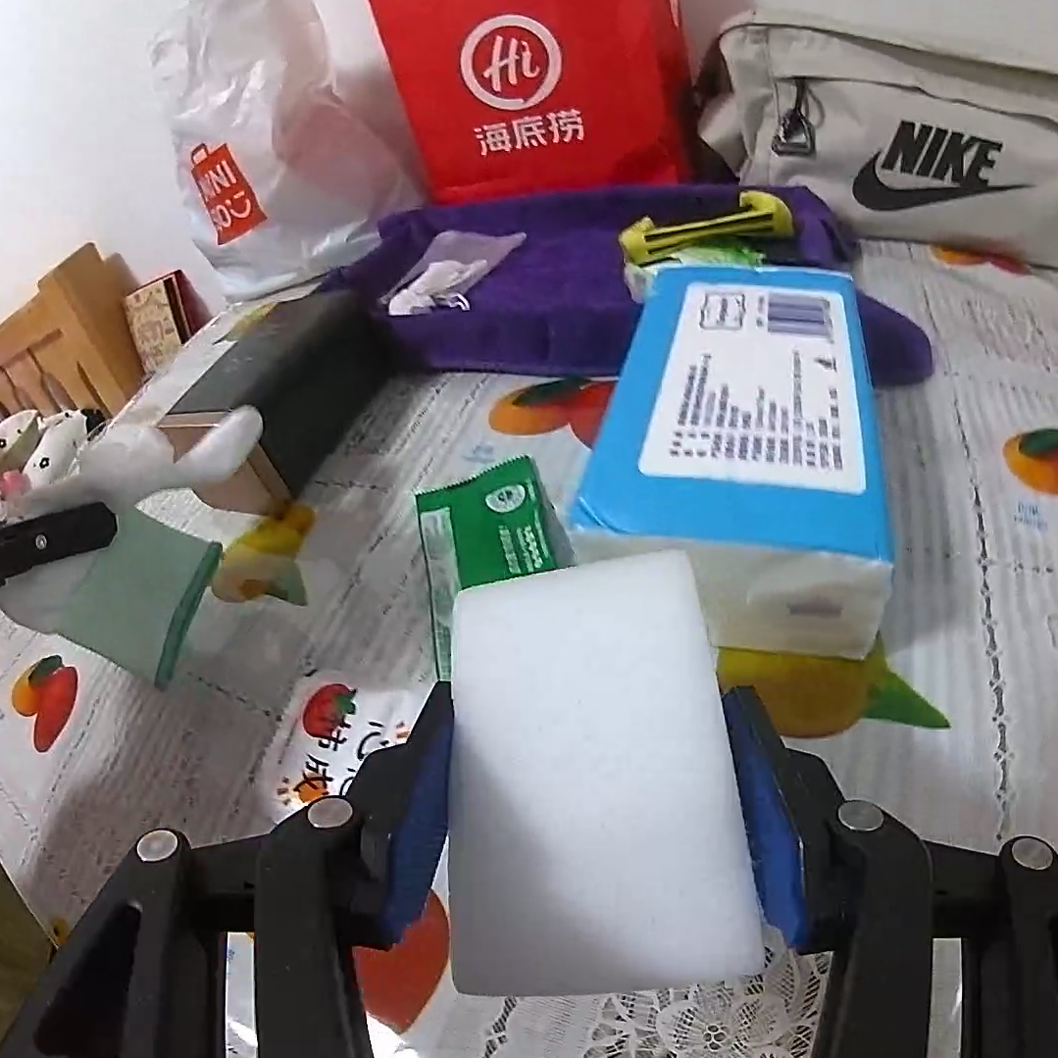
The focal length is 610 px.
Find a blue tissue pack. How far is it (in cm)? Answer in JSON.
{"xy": [738, 432], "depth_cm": 17.1}
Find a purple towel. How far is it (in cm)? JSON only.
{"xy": [559, 309], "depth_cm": 28.5}
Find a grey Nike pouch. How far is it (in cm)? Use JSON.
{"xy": [945, 145], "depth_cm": 30.3}
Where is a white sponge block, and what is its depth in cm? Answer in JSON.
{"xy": [596, 839], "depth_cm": 8.6}
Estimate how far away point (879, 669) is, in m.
0.176
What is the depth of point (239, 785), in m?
0.183
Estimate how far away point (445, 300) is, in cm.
38.2
